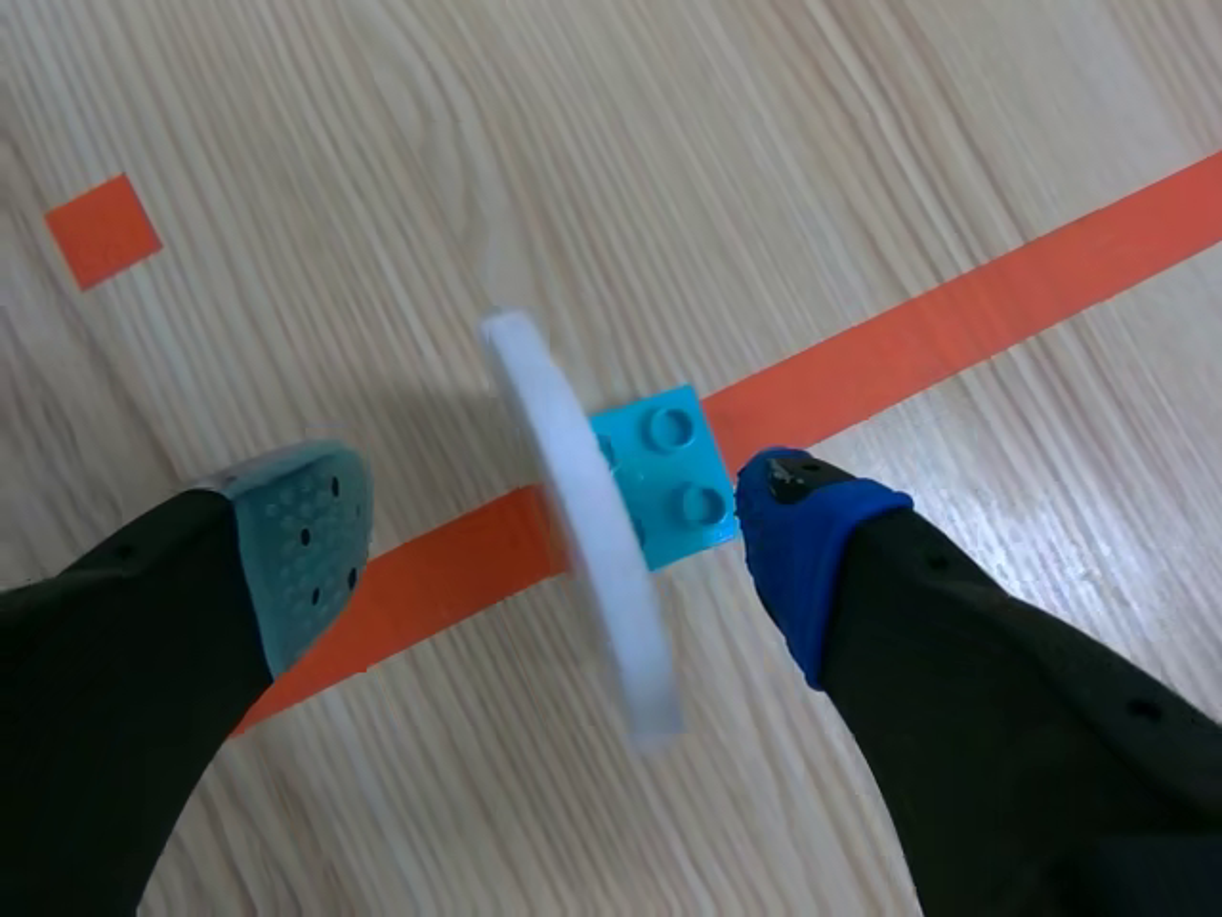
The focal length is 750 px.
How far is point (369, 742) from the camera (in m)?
0.156
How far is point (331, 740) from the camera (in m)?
0.155
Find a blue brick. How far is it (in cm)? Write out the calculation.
Location: (655, 440)
Edge pixels: (640, 401), (699, 548)
Size in pixels = √((699 − 640)² + (548 − 401)²) = 158 px
Physical size ≈ 3.5 cm
Depth = focal length × physical size / size in pixels = 750 × 3.5 / 158 = 16.6 cm
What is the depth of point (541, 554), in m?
0.162
